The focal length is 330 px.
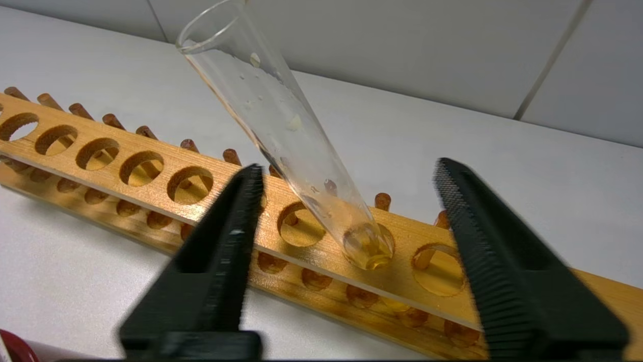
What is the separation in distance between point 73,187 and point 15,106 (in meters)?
0.080

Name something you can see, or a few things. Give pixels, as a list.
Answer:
- yellow tube [282,129]

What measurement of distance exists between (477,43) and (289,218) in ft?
0.662

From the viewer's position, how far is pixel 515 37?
0.812 ft

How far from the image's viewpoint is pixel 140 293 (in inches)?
8.64

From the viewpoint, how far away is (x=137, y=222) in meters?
0.235

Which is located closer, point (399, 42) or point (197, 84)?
point (399, 42)

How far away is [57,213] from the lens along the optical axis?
26.1 cm

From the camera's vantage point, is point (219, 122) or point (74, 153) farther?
point (219, 122)

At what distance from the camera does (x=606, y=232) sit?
0.229 m

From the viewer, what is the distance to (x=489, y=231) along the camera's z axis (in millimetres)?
89

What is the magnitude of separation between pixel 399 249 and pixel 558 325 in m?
0.074

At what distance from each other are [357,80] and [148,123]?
21.0cm

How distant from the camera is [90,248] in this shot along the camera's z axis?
0.241 metres

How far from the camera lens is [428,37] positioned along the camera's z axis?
27.5 centimetres

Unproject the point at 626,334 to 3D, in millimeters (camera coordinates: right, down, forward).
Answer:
(60, 30, 64)

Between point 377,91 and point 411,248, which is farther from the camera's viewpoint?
point 377,91

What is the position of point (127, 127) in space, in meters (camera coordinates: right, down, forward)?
(-0.186, -0.051, 0.318)
